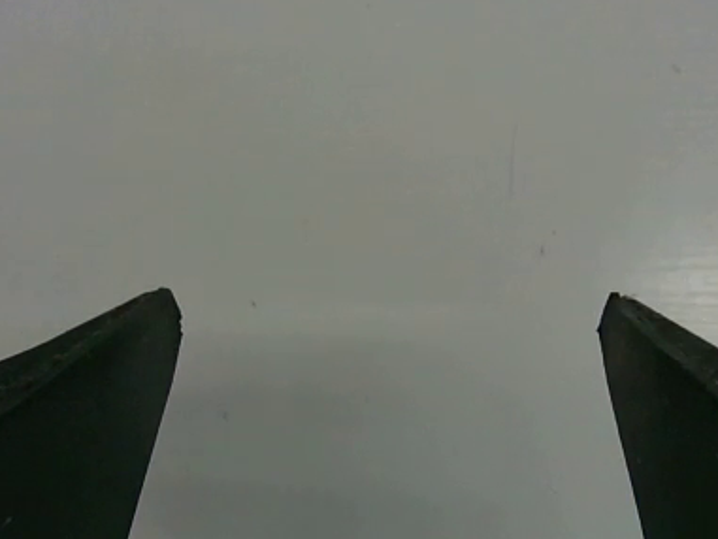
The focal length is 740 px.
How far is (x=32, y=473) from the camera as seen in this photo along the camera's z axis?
101mm

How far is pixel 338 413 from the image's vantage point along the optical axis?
306 millimetres

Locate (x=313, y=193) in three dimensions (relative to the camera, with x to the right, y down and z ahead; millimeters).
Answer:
(-19, -33, 318)

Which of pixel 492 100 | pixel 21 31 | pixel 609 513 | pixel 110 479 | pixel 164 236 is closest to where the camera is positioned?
pixel 110 479

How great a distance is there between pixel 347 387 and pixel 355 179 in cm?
8.6

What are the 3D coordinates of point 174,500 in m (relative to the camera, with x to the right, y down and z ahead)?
(-0.075, 0.095, 0.319)

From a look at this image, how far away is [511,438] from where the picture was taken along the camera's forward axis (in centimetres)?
28.9

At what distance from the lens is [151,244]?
1.095 feet

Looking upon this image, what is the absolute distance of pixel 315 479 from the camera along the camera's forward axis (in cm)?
30.5

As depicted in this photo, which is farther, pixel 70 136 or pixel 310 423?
pixel 70 136

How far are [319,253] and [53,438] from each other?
0.696 feet

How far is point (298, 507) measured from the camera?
0.306m

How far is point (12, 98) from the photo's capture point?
1.178 feet

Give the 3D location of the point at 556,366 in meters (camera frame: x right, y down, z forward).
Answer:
(0.078, 0.038, 0.287)

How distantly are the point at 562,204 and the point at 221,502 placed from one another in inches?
7.27

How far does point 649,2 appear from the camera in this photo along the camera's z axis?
293 mm

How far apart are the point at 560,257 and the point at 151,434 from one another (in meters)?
0.194

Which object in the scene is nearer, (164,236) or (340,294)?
(340,294)

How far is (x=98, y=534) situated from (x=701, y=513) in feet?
0.293

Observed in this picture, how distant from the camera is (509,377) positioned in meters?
0.291

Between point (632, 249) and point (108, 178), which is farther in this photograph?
point (108, 178)

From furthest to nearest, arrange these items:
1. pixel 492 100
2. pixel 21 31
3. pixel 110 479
pixel 21 31, pixel 492 100, pixel 110 479

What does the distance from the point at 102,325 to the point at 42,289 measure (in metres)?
0.238
